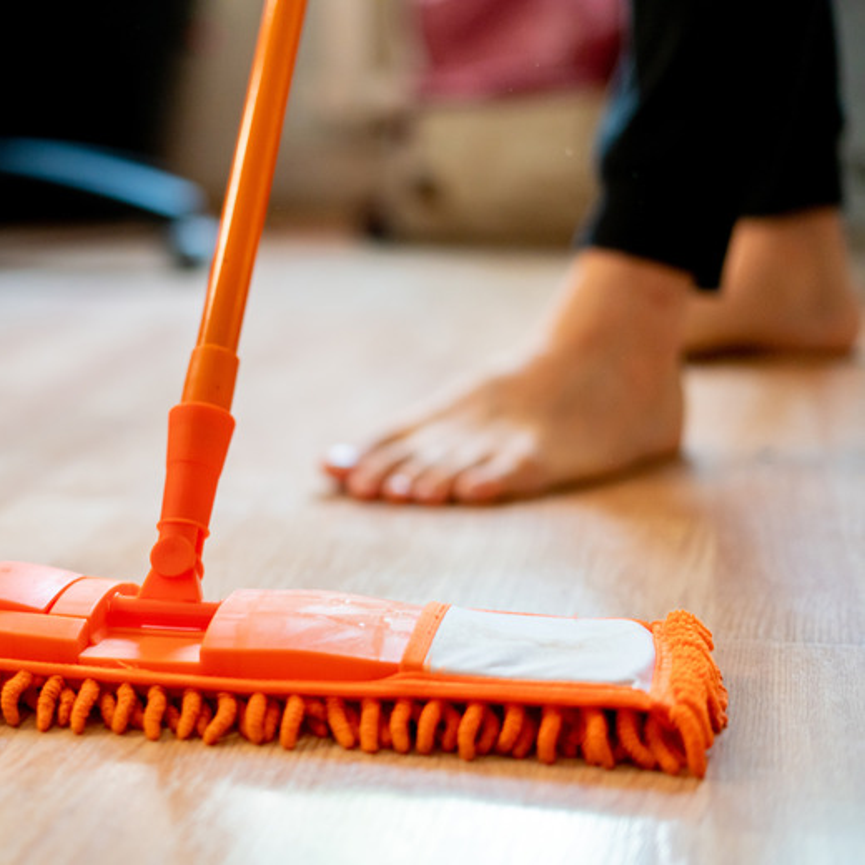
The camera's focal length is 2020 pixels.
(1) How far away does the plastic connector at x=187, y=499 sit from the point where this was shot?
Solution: 81 cm
